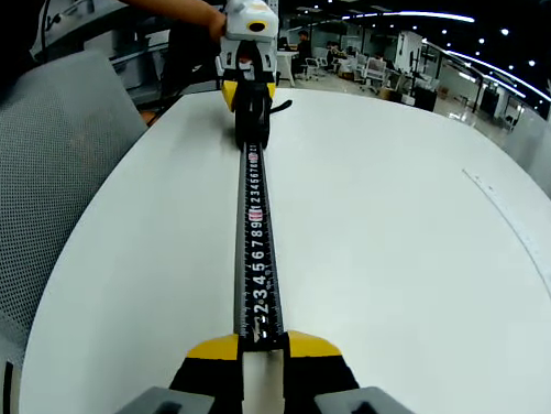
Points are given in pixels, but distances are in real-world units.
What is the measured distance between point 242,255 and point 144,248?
89mm

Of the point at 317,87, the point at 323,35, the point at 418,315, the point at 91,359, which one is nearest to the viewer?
the point at 91,359

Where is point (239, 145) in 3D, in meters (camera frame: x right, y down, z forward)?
(-0.049, -0.084, 0.308)

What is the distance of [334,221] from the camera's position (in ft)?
0.68

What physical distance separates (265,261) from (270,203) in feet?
0.26

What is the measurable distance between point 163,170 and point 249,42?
0.24 metres

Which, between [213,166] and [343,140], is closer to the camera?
[213,166]

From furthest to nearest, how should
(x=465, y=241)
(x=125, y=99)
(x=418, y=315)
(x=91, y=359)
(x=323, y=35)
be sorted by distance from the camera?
(x=323, y=35)
(x=125, y=99)
(x=465, y=241)
(x=418, y=315)
(x=91, y=359)

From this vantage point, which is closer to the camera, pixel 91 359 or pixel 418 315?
pixel 91 359

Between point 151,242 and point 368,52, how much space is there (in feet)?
21.42

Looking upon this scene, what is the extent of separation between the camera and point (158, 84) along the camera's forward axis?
1119 millimetres

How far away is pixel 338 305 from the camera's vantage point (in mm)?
143

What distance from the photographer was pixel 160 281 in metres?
0.15

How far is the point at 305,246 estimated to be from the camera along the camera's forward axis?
18.3 cm

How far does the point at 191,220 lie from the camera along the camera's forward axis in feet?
0.65

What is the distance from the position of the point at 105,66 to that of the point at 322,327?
0.48m

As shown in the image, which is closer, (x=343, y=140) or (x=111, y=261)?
(x=111, y=261)

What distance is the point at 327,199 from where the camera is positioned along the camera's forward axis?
9.04 inches

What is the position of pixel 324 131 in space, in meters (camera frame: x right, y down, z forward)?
(0.083, -0.127, 0.372)

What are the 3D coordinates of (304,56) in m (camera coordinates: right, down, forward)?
(0.661, -3.352, 4.381)

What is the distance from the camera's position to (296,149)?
31.3 cm

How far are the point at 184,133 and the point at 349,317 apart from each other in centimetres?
35.4

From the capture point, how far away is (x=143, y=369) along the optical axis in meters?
0.10
